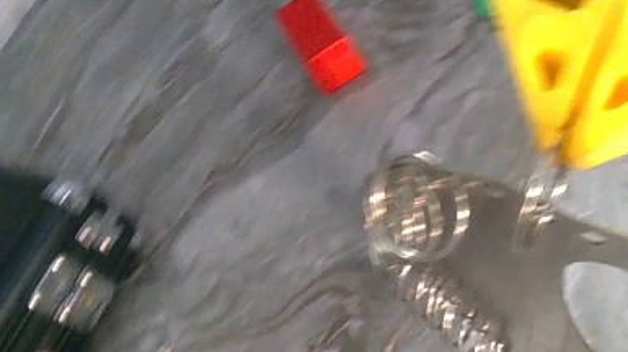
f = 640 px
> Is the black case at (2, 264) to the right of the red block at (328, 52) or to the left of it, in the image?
left
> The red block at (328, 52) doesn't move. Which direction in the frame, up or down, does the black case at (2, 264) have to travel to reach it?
up
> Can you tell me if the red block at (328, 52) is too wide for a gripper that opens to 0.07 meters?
no
